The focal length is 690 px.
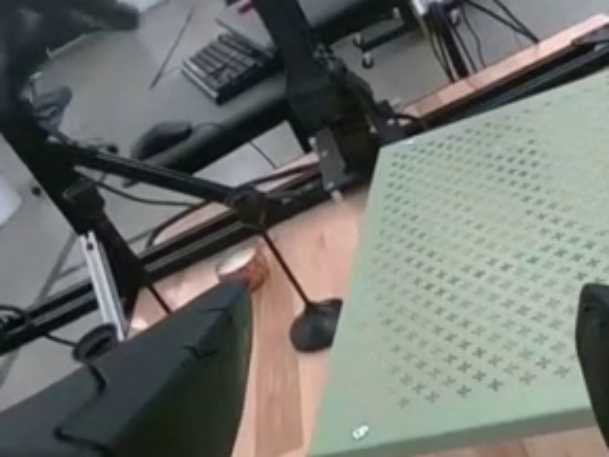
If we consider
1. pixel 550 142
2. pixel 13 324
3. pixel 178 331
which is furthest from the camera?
pixel 13 324

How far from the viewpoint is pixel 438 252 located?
1.421ft

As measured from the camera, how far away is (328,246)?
2.700 feet

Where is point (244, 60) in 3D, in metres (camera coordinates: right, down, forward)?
(-0.119, -0.338, 1.367)

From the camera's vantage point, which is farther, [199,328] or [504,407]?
[504,407]

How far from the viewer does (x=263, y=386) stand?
670 mm

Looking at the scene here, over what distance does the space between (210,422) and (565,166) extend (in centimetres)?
40.7

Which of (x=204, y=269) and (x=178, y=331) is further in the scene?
(x=204, y=269)

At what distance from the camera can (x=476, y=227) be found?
1.436 feet

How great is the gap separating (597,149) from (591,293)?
1.233 feet

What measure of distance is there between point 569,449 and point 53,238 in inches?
146.84

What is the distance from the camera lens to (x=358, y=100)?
0.89 metres

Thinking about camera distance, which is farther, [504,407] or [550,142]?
[550,142]

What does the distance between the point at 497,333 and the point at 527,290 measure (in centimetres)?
3.3

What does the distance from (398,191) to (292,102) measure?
0.40 m

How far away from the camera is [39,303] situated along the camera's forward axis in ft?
3.45

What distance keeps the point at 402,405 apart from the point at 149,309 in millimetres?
625

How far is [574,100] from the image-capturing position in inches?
19.85

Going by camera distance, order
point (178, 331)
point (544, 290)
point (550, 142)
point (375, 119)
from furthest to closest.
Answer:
1. point (375, 119)
2. point (550, 142)
3. point (544, 290)
4. point (178, 331)

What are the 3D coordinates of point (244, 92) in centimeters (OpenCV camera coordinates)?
(-11.2, -25.9, 129.6)

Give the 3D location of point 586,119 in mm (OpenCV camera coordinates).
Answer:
(203, -78, 474)

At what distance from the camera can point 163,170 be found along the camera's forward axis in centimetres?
90.8

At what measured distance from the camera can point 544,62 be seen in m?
0.91
